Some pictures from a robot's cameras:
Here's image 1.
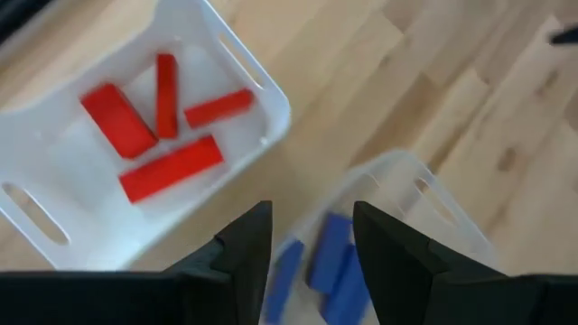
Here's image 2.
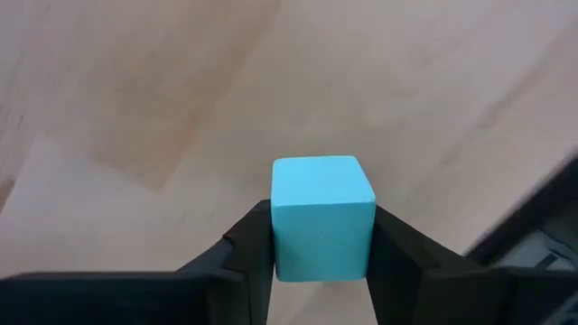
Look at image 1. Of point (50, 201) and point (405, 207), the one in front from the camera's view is point (50, 201).
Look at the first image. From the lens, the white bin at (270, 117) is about 30 centimeters away.
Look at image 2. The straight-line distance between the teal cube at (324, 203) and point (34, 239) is 12 centimeters.
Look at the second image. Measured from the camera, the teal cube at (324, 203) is 8 centimeters away.
